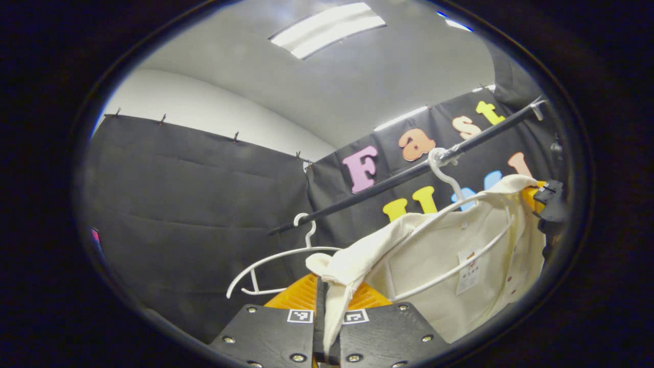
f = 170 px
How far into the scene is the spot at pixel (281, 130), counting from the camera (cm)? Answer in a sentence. The spot at pixel (281, 130) lies at roughly 195.1 cm from the camera.
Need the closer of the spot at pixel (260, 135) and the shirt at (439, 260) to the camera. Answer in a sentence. Comparing how far the spot at pixel (260, 135) and the shirt at (439, 260) are from the camera, the nearer is the shirt at (439, 260).
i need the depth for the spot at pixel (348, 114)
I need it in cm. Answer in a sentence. From where the picture was taken, the spot at pixel (348, 114) is about 228.1 cm away.
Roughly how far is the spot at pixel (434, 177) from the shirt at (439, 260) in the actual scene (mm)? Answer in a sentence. The estimated distance from the shirt at (439, 260) to the spot at pixel (434, 177) is 790 mm.
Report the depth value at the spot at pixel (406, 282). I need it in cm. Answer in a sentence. Measured from the camera, the spot at pixel (406, 282) is 13.4 cm away.
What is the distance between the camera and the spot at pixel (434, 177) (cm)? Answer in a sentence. From the lens, the spot at pixel (434, 177) is about 76.4 cm away.
